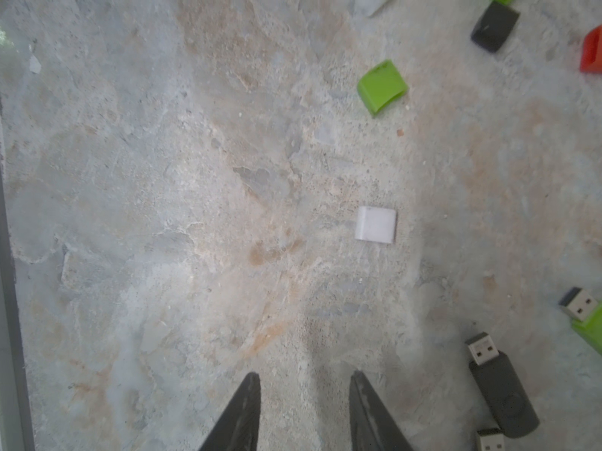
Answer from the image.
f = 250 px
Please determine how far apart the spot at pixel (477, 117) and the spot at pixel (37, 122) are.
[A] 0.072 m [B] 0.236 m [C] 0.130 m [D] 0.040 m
B
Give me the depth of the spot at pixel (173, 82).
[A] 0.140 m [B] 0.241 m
A
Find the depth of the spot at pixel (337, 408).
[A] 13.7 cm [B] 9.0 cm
A
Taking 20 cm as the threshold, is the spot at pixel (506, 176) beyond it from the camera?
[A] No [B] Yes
A
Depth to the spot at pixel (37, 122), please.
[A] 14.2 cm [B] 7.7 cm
A
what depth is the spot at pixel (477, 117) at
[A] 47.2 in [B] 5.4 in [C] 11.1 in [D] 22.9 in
B
